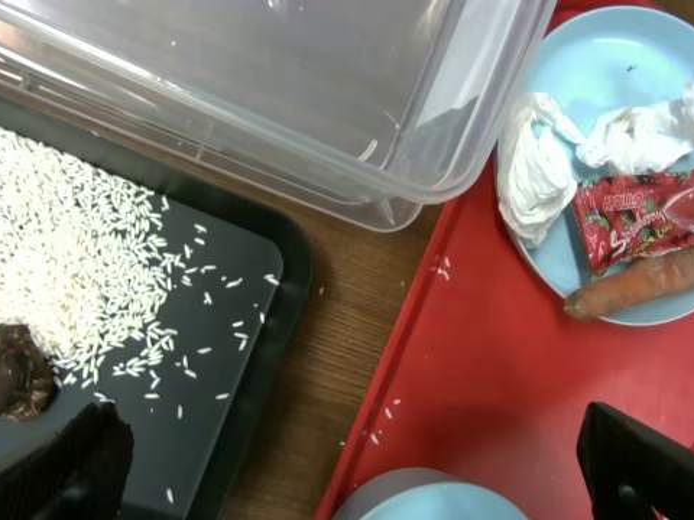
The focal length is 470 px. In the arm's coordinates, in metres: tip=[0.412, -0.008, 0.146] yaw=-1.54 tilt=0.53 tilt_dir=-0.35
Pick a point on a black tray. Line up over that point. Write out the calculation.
Black tray: pixel (246, 369)
Where the gripper would land: (293, 341)
Offset right in the image ≈ -0.022 m
Offset up in the image ≈ -0.016 m
Image right, in the arm's axes = (cos(yaw), sin(yaw)) = (cos(-1.54), sin(-1.54)) = (0.031, -1.000)
Image up, in the arm's axes = (-sin(yaw), cos(yaw)) = (1.000, 0.031)
Move = offset right · image right + offset up · image up = -0.022 · (0.031, -1.000) + (-0.016) · (1.000, 0.031) = (-0.017, 0.022) m
Target = tip + move = (0.412, -0.008) + (-0.017, 0.022) = (0.395, 0.014) m
Length of the move = √((-0.017)² + 0.022²) = 0.028 m
Lined up before moving (within 0.02 m)? 0.028 ≥ 0.02, so no
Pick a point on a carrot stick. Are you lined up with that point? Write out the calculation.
Carrot stick: pixel (658, 275)
Where the gripper would land: (293, 341)
Offset right in the image ≈ 0.194 m
Offset up in the image ≈ 0.034 m
Image right, in the arm's axes = (cos(yaw), sin(yaw)) = (cos(-1.54), sin(-1.54)) = (0.031, -1.000)
Image up, in the arm's axes = (-sin(yaw), cos(yaw)) = (1.000, 0.031)
Move = offset right · image right + offset up · image up = 0.194 · (0.031, -1.000) + 0.034 · (1.000, 0.031) = (0.040, -0.193) m
Target = tip + move = (0.412, -0.008) + (0.040, -0.193) = (0.452, -0.201) m
Length of the move = √(0.040² + (-0.193)²) = 0.197 m
Lined up (within 0.02 m)? 0.197 ≥ 0.02, so no
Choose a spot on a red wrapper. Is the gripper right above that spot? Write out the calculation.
Red wrapper: pixel (658, 210)
Where the gripper would land: (293, 341)
Offset right in the image ≈ 0.202 m
Offset up in the image ≈ 0.071 m
Image right, in the arm's axes = (cos(yaw), sin(yaw)) = (cos(-1.54), sin(-1.54)) = (0.031, -1.000)
Image up, in the arm's axes = (-sin(yaw), cos(yaw)) = (1.000, 0.031)
Move = offset right · image right + offset up · image up = 0.202 · (0.031, -1.000) + 0.071 · (1.000, 0.031) = (0.077, -0.200) m
Target = tip + move = (0.412, -0.008) + (0.077, -0.200) = (0.489, -0.208) m
Length of the move = √(0.077² + (-0.200)²) = 0.214 m
Lined up (within 0.02 m)? 0.214 ≥ 0.02, so no
